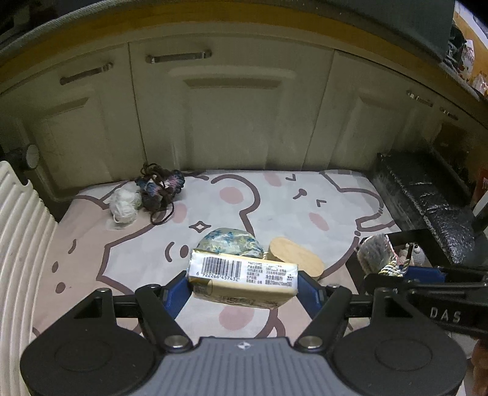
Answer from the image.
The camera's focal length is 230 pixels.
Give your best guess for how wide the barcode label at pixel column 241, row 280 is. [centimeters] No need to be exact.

2

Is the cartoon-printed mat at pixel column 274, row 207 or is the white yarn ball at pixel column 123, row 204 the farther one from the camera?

cartoon-printed mat

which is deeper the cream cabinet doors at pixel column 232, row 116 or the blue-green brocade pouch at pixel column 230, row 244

cream cabinet doors

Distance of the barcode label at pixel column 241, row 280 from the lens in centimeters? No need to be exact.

14

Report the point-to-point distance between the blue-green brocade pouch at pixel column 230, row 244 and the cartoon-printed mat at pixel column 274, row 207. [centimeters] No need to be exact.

14

